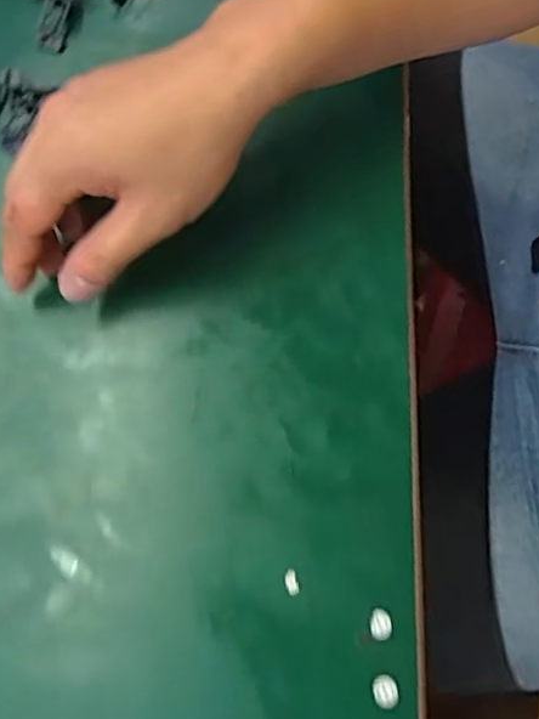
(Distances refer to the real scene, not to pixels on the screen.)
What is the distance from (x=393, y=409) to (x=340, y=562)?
0.078 metres

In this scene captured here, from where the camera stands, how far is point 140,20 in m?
0.424

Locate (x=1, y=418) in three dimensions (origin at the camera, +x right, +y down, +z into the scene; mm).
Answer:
(-139, 27, 373)

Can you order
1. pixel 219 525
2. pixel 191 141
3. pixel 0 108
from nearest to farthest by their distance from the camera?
pixel 191 141, pixel 219 525, pixel 0 108

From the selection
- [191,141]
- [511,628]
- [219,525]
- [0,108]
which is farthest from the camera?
[511,628]

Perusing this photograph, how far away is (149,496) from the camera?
362 mm

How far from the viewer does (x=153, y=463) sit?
36.5 cm

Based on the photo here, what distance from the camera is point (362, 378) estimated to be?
371 millimetres

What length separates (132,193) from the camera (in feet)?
1.016

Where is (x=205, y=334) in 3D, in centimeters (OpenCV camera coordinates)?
(-3.4, -1.6, 37.8)

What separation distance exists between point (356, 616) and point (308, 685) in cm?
3.5

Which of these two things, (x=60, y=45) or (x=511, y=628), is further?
(x=511, y=628)

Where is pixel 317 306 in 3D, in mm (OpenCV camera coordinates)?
(26, -31, 375)

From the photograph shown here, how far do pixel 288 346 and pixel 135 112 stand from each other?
0.145m

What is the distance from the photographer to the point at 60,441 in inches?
14.54

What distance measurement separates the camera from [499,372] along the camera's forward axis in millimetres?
514

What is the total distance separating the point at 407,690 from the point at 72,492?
0.591ft

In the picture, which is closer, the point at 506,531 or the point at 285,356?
the point at 285,356

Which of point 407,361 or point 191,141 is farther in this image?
point 407,361

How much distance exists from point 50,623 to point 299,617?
11.7 centimetres

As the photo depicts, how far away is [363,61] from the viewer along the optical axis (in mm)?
331

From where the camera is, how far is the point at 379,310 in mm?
374

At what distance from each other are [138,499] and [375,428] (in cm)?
12.4
